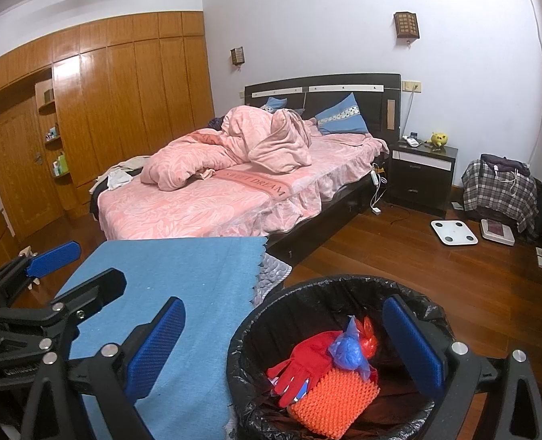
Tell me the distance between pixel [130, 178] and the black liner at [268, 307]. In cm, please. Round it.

164 cm

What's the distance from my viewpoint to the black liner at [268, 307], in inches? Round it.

16 in

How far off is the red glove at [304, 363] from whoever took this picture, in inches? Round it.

15 in

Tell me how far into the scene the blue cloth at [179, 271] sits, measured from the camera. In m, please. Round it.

0.56 m

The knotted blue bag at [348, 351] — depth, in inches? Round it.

14 in

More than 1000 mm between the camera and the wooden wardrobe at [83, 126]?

Yes

